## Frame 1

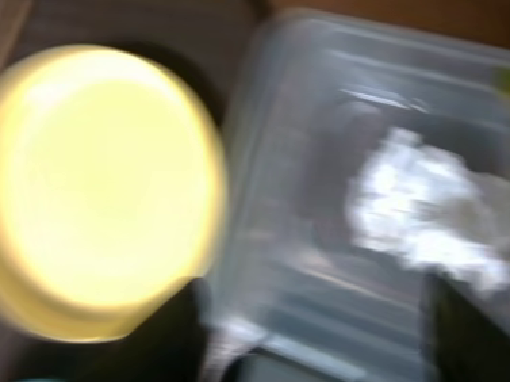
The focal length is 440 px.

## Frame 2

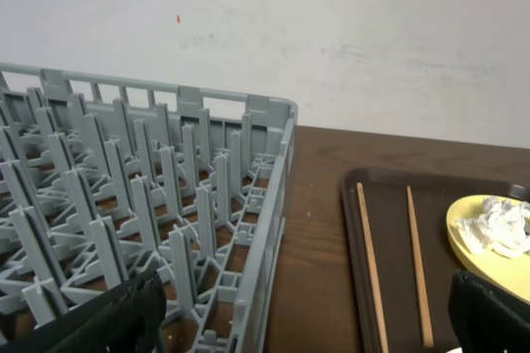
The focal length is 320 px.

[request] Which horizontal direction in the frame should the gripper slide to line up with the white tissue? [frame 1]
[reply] Right
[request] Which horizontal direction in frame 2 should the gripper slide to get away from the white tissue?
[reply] Left
